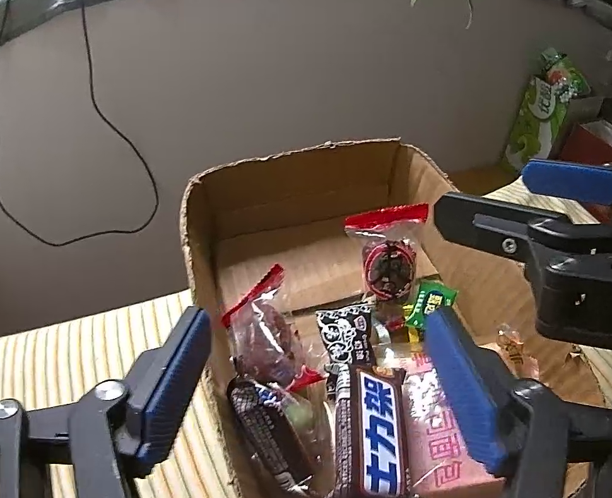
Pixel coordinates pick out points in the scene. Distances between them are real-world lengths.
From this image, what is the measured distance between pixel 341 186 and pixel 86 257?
462 mm

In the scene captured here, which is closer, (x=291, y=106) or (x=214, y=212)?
(x=214, y=212)

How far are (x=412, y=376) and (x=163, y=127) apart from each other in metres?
0.444

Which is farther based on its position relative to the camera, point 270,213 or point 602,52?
point 602,52

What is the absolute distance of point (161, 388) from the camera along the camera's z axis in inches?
3.20

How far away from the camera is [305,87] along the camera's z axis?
1.701 feet

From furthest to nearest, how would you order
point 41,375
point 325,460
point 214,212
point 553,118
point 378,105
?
point 553,118 > point 378,105 > point 214,212 > point 41,375 > point 325,460

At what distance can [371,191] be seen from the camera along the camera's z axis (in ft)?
1.008

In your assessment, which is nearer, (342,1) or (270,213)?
(270,213)

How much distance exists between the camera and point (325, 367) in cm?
17.4

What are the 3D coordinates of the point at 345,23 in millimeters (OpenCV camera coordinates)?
(53, -309, 469)

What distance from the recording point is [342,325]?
0.192 meters

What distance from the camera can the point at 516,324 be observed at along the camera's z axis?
0.667ft

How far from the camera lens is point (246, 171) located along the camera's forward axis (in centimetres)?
26.4

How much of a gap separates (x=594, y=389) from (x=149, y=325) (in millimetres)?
267

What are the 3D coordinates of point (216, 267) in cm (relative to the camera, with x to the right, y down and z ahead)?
(-6.3, 1.4, 27.1)

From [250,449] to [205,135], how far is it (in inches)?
17.59

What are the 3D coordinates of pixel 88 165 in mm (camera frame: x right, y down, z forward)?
(-296, -105, 459)

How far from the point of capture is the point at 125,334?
0.774 feet

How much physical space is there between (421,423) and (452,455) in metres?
0.022

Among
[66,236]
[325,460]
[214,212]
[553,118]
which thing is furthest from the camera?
[553,118]

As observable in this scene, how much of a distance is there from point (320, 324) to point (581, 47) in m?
0.952

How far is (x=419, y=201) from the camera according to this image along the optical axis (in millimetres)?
283
